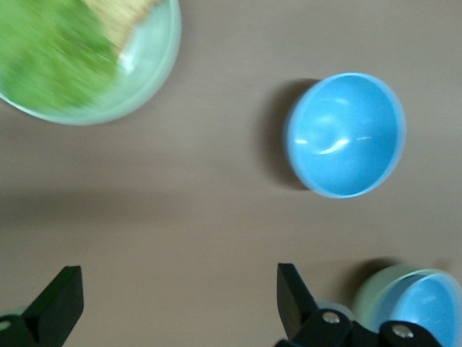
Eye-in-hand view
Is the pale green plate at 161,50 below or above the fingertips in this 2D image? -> The pale green plate at 161,50 appears above the fingertips in the 2D image.
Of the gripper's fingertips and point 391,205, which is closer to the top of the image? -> Point 391,205 is nearer the top of the image than the gripper's fingertips.
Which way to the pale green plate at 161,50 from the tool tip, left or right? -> My answer: left.
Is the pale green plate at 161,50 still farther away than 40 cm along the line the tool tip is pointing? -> No.
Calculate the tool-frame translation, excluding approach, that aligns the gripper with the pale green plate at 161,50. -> It's 3.2 cm to the left and 14.6 cm up in the gripper's frame.
